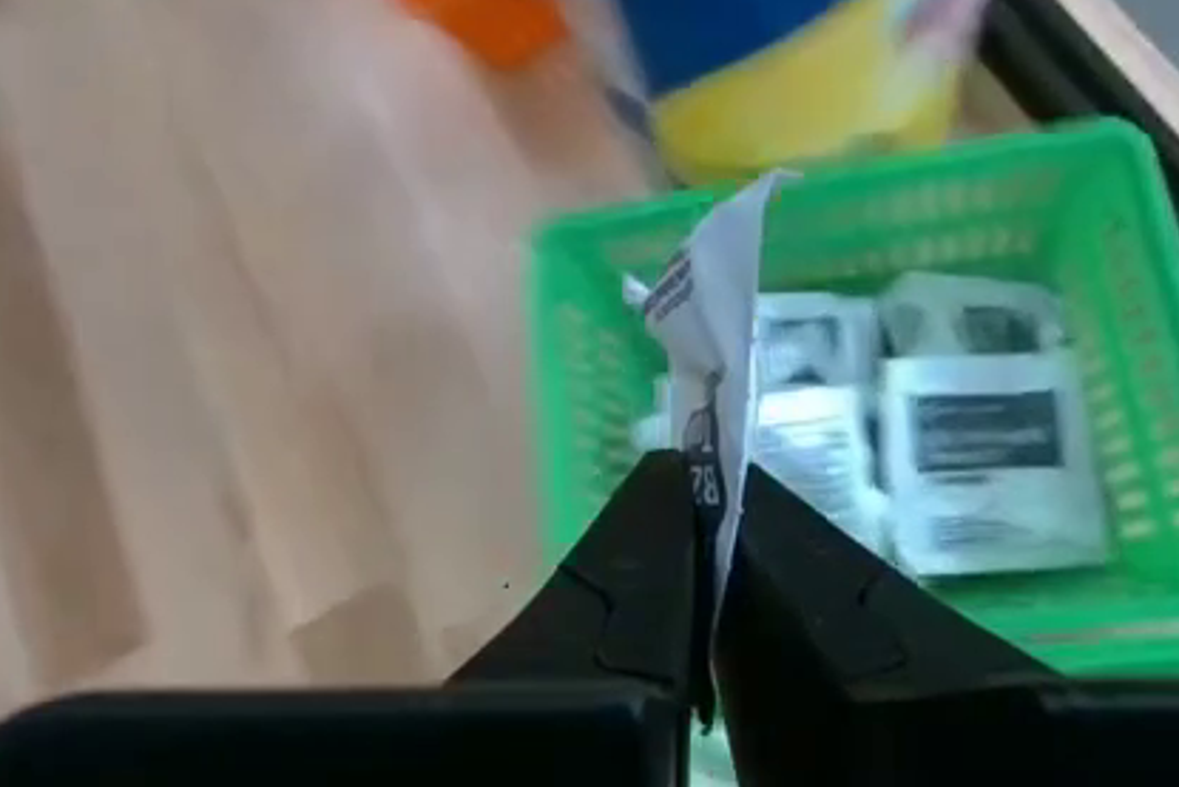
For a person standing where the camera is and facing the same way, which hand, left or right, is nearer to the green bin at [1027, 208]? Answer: Right.
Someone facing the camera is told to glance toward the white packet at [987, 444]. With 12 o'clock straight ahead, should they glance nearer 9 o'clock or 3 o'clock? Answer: 9 o'clock.
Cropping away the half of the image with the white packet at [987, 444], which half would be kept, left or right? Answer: Left.
